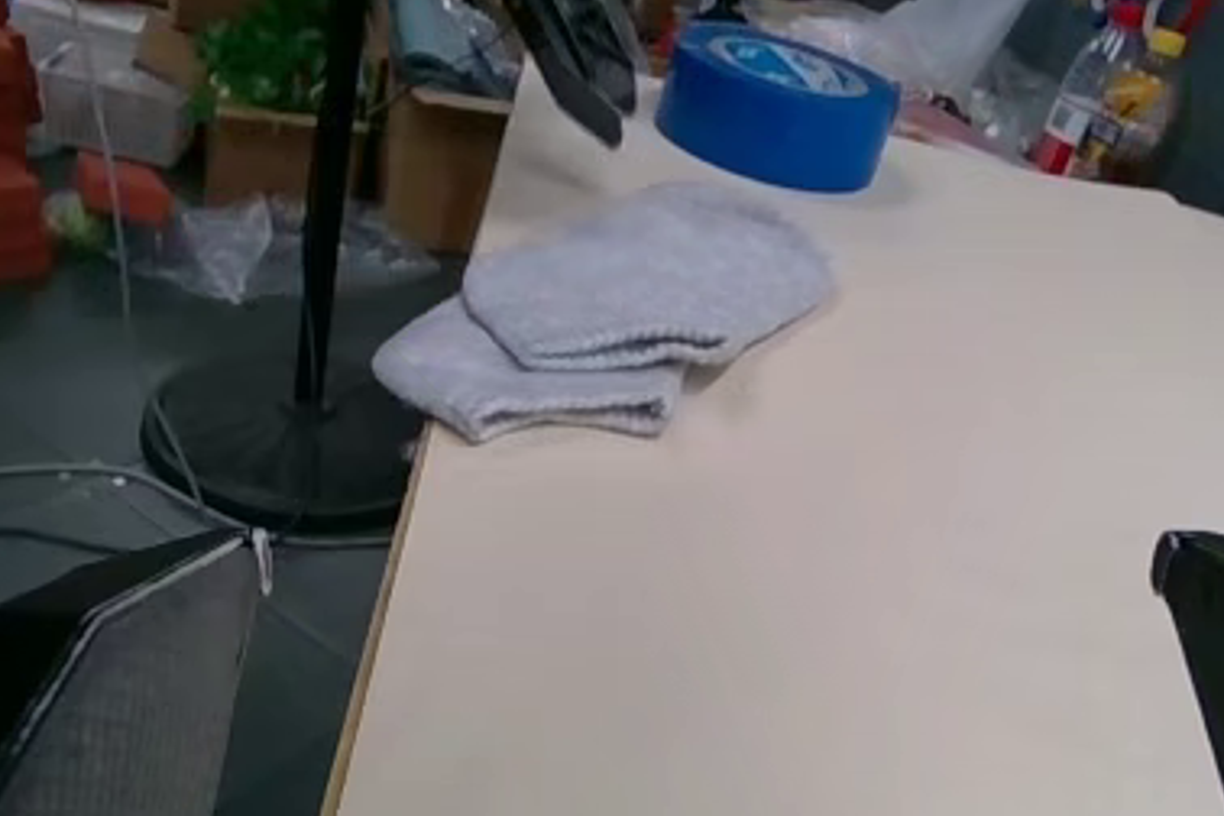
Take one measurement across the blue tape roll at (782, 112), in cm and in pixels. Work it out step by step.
Real size ≈ 11.0 cm
Edge pixels: (669, 77), (883, 144)
Size in the image = sqrt((883 - 669)^2 + (144 - 77)^2) = 224 px
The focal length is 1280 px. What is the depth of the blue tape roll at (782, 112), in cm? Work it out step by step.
Distance from the camera = focal length * real size / size in the image = 1280 * 11.0 / 224 = 62.9 cm
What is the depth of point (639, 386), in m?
0.374
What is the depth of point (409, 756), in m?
0.243
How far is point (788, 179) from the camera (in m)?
0.592
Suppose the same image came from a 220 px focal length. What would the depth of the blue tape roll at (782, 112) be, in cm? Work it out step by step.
Distance from the camera = focal length * real size / size in the image = 220 * 11.0 / 224 = 10.8 cm
